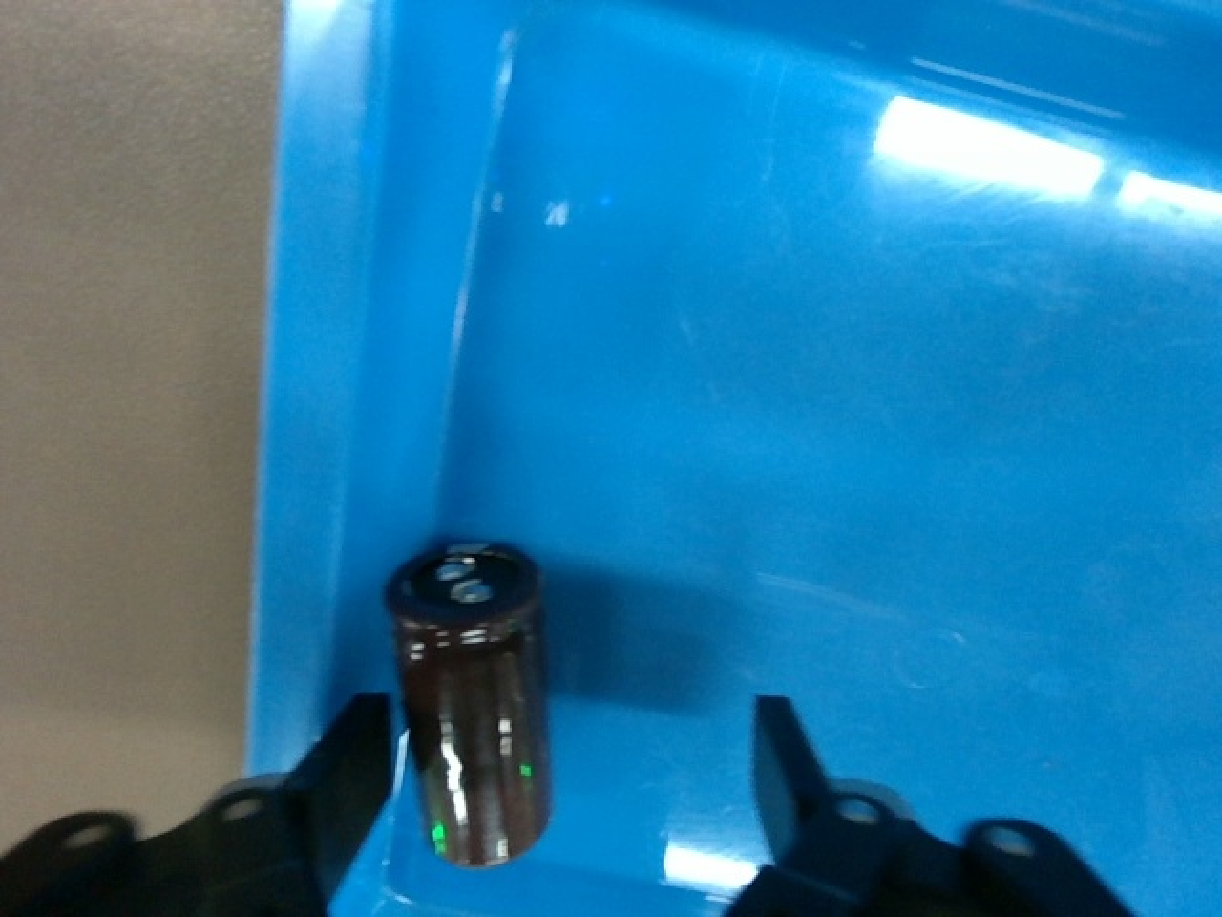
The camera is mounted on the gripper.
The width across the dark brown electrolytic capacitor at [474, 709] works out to 2.7 centimeters.
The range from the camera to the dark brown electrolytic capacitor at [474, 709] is 13.8 centimeters.
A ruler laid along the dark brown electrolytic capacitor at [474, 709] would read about 6.6 centimeters.
